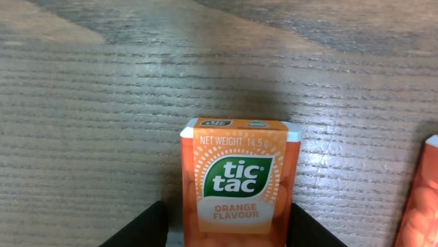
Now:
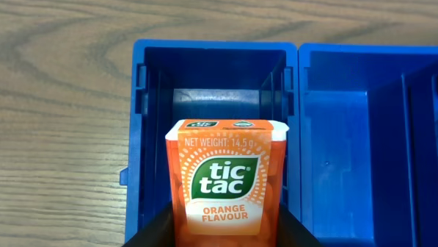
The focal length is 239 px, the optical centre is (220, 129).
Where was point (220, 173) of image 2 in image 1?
moved
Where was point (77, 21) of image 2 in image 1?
out of view
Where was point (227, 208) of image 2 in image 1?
moved
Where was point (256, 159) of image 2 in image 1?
moved
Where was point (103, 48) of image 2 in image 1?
out of view
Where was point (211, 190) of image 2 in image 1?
moved
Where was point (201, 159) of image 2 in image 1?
moved
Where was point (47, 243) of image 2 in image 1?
out of view
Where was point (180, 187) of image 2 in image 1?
moved
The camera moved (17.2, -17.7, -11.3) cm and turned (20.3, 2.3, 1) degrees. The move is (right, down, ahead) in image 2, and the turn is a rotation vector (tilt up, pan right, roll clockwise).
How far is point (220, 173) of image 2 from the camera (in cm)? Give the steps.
In image 1: it moved, so can't triangulate
Depth ~ 7.1 cm
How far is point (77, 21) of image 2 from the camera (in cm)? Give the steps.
In image 1: out of view, so can't triangulate
Depth ~ 23.2 cm
